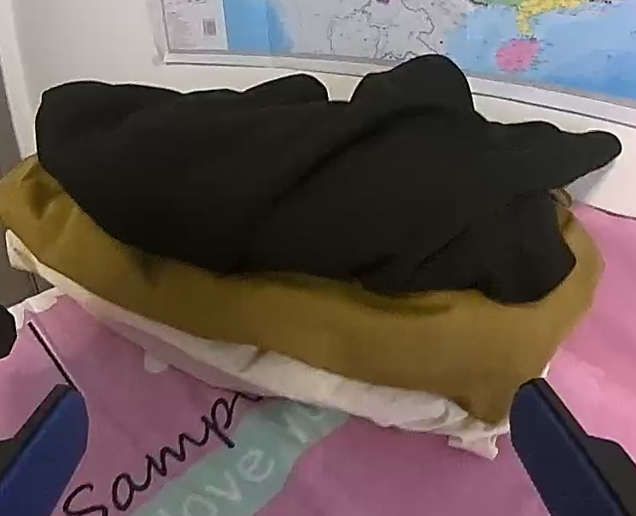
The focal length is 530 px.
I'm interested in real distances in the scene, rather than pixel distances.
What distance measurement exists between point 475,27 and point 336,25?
0.150 meters

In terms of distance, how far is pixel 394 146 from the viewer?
0.843 ft

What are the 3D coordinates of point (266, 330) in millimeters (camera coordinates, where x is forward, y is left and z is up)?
(275, 27, -38)

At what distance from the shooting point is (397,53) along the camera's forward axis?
462 mm

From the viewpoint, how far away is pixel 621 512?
65 millimetres

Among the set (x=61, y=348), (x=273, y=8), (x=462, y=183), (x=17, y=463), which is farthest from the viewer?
(x=273, y=8)

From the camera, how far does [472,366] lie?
23.6 cm

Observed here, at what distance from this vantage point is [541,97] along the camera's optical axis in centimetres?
38.8

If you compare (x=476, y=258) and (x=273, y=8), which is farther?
(x=273, y=8)

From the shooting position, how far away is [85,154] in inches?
13.38

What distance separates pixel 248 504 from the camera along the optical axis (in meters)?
0.256

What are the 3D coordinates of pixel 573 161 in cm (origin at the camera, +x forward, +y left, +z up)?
(30.1, -16.3, 5.9)

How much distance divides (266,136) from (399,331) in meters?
0.118

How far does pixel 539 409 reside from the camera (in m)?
0.096

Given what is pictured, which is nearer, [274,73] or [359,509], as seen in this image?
[359,509]

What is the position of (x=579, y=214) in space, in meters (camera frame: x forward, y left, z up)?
(0.390, -0.214, 0.033)

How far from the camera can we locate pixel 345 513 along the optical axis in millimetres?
245

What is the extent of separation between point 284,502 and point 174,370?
136 mm

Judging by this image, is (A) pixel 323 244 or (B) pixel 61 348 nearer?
(A) pixel 323 244

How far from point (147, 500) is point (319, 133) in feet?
0.721

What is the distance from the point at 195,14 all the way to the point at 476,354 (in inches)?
22.81

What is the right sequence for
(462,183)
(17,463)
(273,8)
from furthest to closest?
(273,8) → (462,183) → (17,463)

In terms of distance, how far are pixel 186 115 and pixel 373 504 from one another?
240 mm
